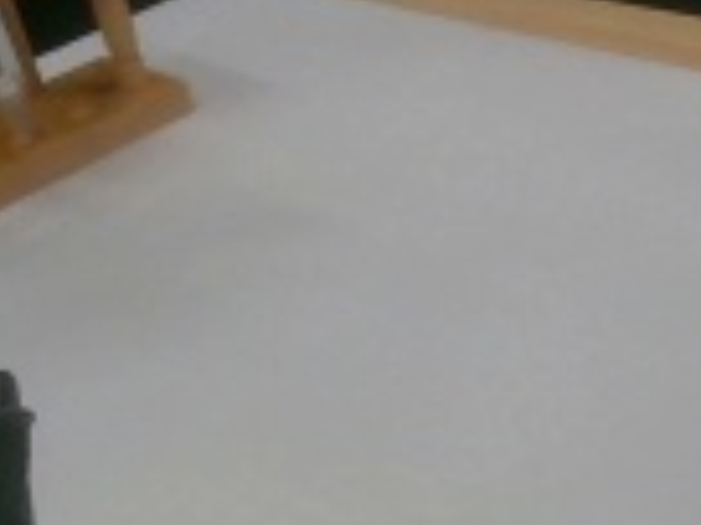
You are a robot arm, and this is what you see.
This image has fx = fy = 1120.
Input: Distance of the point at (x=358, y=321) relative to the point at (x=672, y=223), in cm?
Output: approx 11.3 cm
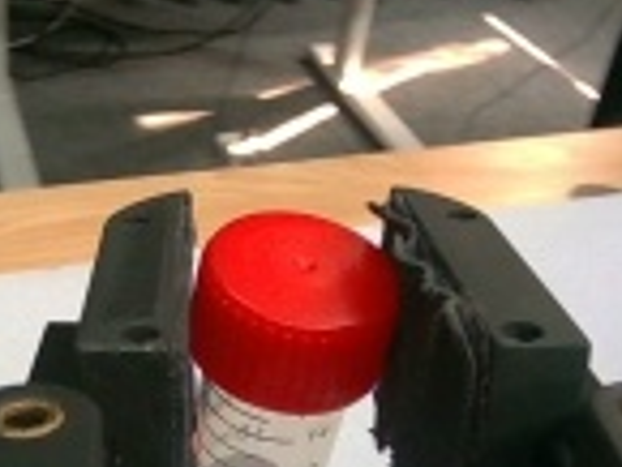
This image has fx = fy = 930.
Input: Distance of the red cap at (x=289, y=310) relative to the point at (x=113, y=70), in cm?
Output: approx 192.0 cm
